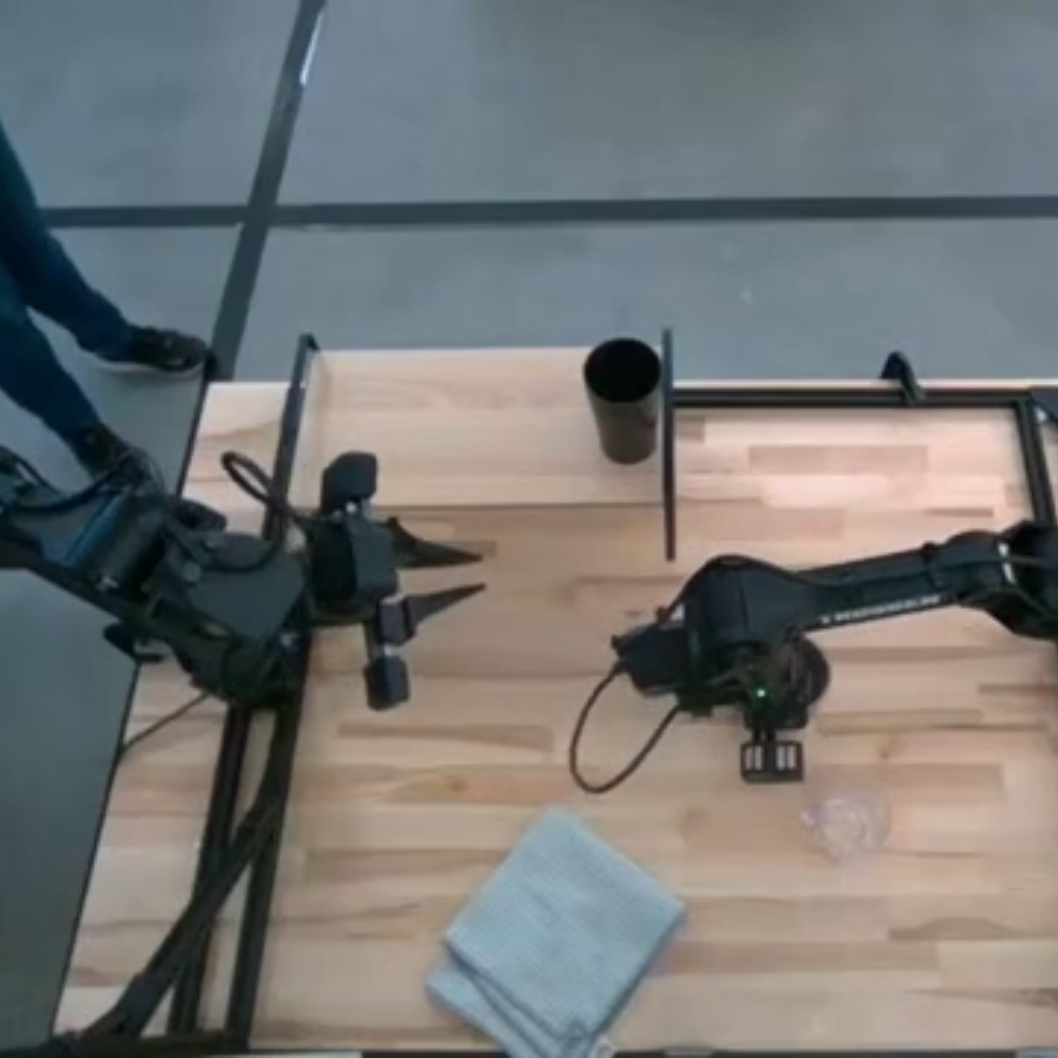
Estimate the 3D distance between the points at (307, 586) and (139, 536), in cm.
10.7
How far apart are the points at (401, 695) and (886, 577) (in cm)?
35.7
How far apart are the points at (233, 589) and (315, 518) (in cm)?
8.6
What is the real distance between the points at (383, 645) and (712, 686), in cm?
30.3
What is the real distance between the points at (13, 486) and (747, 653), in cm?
53.3
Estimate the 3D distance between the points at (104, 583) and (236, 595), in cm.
11.1
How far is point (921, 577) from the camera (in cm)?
68.3
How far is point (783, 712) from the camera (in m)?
0.849
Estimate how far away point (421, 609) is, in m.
0.680
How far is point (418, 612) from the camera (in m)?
0.675
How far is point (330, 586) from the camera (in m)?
0.625
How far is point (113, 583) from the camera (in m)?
0.596
